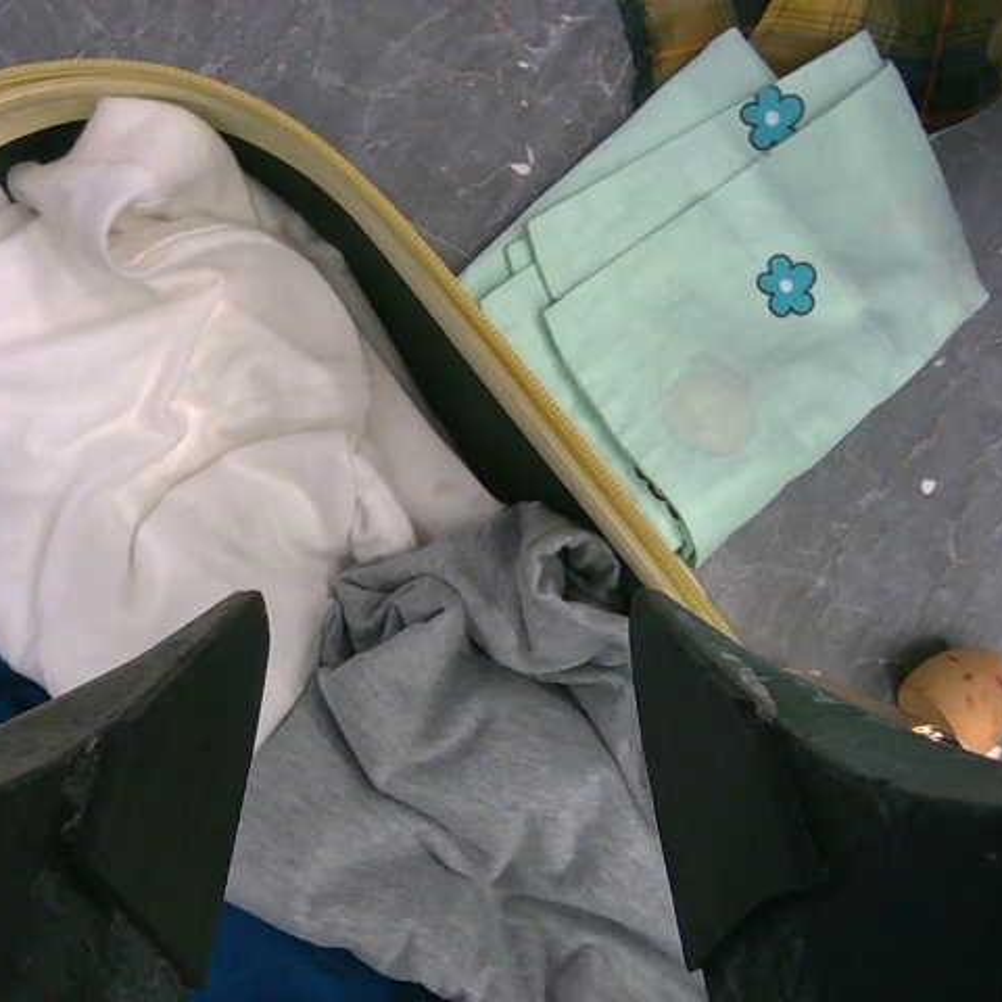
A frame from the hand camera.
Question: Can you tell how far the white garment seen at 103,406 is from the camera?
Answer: 226mm

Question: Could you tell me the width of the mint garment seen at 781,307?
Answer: 109mm

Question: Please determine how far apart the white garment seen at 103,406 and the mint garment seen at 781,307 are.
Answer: 260mm

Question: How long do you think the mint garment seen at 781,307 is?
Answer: 170mm

